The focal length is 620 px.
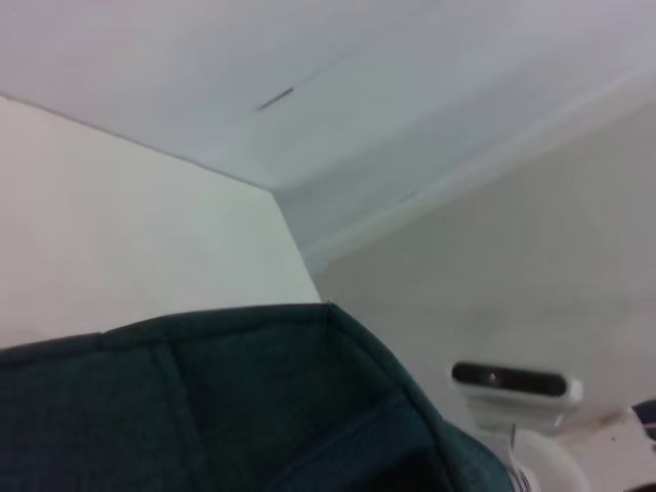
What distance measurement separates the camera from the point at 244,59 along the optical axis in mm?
521

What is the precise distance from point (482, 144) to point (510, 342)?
553 mm

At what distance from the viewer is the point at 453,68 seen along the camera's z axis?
72.6 cm

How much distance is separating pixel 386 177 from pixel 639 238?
679 millimetres

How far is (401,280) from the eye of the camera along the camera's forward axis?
150.1 centimetres

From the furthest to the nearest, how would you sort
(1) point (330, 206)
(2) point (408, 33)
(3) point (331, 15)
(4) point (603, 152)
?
(4) point (603, 152)
(1) point (330, 206)
(2) point (408, 33)
(3) point (331, 15)

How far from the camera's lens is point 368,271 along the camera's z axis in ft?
4.987

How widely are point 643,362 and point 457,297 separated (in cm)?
41.6

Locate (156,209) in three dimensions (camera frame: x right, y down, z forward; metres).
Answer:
(-0.146, -0.035, 0.554)

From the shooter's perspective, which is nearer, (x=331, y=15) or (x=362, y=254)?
(x=331, y=15)

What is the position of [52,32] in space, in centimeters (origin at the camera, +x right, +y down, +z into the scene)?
(-17.0, -13.7, 39.9)

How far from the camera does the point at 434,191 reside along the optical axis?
1.280m

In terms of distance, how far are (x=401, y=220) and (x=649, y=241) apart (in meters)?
0.535

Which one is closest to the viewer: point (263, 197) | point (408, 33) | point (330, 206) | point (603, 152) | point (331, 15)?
point (331, 15)

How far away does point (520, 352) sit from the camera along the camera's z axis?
143.9 centimetres

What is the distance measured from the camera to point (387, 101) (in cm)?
73.7

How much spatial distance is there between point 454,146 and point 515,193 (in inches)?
18.24

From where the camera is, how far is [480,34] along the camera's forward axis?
671 millimetres

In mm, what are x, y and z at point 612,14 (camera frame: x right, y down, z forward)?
(361, -291, 781)

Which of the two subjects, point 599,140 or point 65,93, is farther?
point 599,140

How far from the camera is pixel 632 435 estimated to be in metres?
1.475

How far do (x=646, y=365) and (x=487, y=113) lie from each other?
783mm

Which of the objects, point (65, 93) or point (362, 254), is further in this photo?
point (362, 254)
